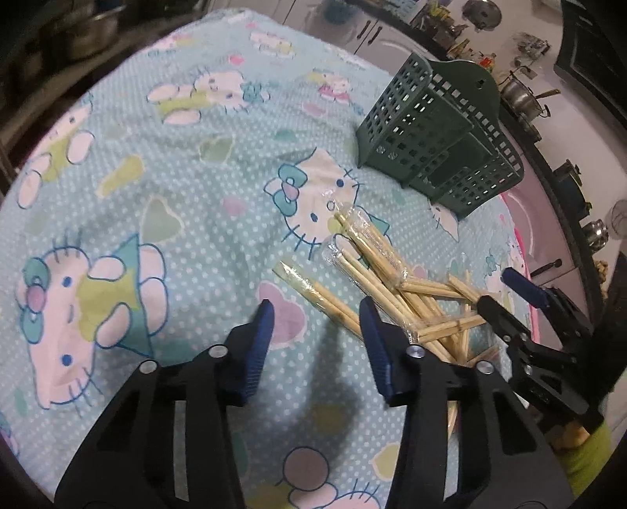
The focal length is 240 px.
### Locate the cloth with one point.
(157, 188)

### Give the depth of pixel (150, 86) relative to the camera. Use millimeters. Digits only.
159

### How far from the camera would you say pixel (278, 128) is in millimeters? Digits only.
198

